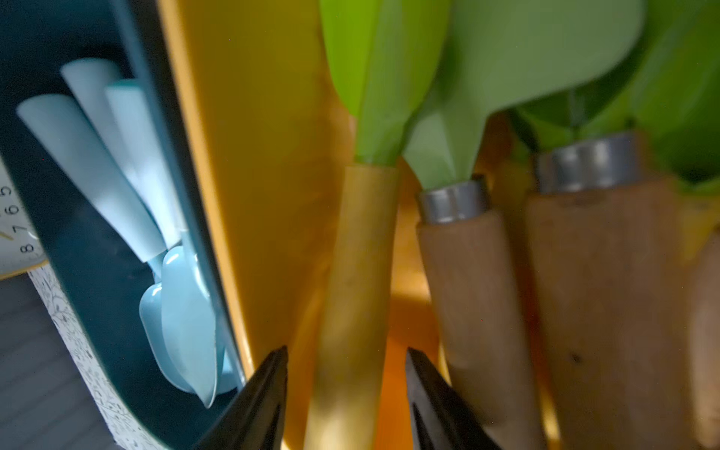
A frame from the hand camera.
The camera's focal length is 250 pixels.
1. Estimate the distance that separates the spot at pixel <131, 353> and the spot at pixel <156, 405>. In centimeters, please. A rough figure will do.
The spot at pixel <131, 353> and the spot at pixel <156, 405> are 4 centimetres apart.
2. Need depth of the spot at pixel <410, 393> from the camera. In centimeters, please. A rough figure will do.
From the viewpoint of this photo, the spot at pixel <410, 393> is 8 centimetres away.
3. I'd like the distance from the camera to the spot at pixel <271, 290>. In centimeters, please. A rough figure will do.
Seen from the camera, the spot at pixel <271, 290> lies at a depth of 9 centimetres.
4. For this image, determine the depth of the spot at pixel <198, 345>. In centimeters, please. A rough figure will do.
The spot at pixel <198, 345> appears at a camera distance of 16 centimetres.
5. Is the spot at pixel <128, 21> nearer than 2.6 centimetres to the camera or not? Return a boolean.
False
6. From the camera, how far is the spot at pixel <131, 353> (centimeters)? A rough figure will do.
From the lens, the spot at pixel <131, 353> is about 18 centimetres away.
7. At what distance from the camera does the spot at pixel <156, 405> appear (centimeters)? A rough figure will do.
The z-distance from the camera to the spot at pixel <156, 405> is 18 centimetres.
